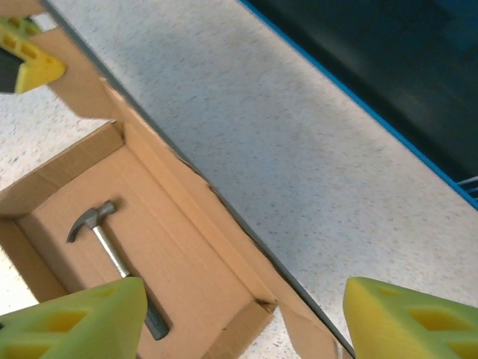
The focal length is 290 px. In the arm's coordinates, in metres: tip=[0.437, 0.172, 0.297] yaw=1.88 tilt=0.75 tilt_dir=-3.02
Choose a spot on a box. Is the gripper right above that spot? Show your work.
Box: at (218, 289)
Going straight down, the gripper lands at: (204, 272)
Offset right in the image: about 0.018 m
Offset up in the image: about -0.020 m
Image right, in the arm's axes = (cos(yaw), sin(yaw)) = (cos(1.88), sin(1.88)) = (-0.304, 0.953)
Image up, in the arm's axes = (-sin(yaw), cos(yaw)) = (-0.953, -0.304)
Move = offset right * image right + offset up * image up = 0.018 * (-0.304, 0.953) + (-0.020) * (-0.953, -0.304) = (0.014, 0.023) m
Target = tip + move = (0.437, 0.172) + (0.014, 0.023) = (0.451, 0.195) m
Length of the move = sqrt(0.014^2 + 0.023^2) = 0.027 m
Lined up (within 0.02 m)? 0.027 >= 0.02, so no
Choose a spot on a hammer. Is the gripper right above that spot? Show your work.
Hammer: at (92, 218)
Going straight down, the gripper lands at: (204, 272)
Offset right in the image: about -0.136 m
Offset up in the image: about 0.062 m
Image right, in the arm's axes = (cos(yaw), sin(yaw)) = (cos(1.88), sin(1.88)) = (-0.304, 0.953)
Image up, in the arm's axes = (-sin(yaw), cos(yaw)) = (-0.953, -0.304)
Move = offset right * image right + offset up * image up = -0.136 * (-0.304, 0.953) + 0.062 * (-0.953, -0.304) = (-0.018, -0.148) m
Target = tip + move = (0.437, 0.172) + (-0.018, -0.148) = (0.419, 0.024) m
Length of the move = sqrt((-0.018)^2 + (-0.148)^2) = 0.149 m
Lined up (within 0.02 m)? 0.149 >= 0.02, so no
